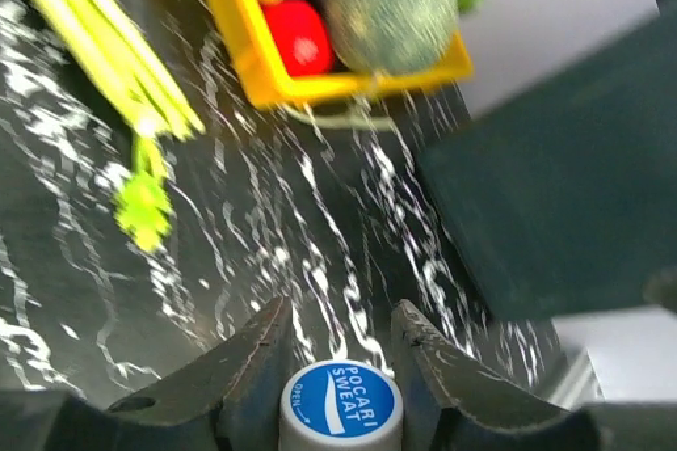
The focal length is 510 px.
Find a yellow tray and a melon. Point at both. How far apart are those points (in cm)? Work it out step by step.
Yellow tray: at (270, 88), depth ≈ 45.4 cm
Melon: at (392, 11), depth ≈ 42.3 cm
Difference across the image ≈ 11.9 cm
Depth difference = 45.4 - 42.3 = 3.1 cm
Total distance = √(difference across the image² + depth difference²) = √(11.9² + 3.1²) = 12.3 cm
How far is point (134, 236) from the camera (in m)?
0.366
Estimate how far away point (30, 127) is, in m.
0.337
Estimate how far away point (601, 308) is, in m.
0.569
